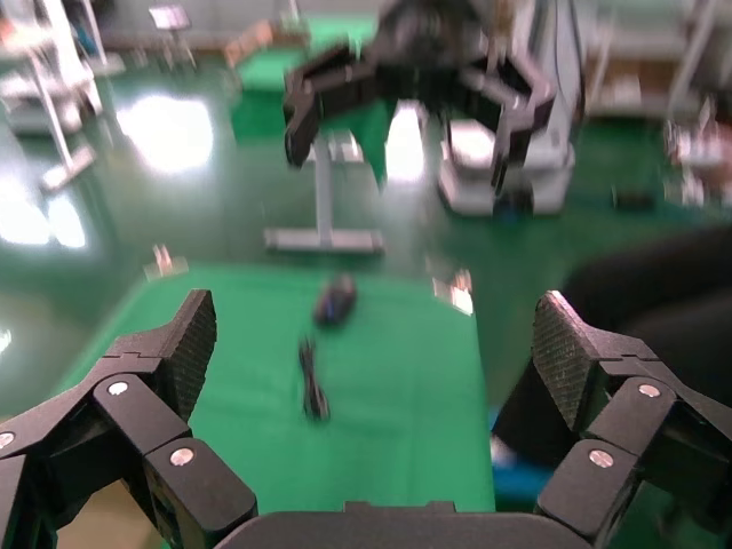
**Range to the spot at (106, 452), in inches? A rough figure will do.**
4

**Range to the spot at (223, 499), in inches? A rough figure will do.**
3

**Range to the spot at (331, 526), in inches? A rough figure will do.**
3

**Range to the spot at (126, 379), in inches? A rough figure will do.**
4

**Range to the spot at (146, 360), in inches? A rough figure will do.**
5

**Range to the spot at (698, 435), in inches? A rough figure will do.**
4

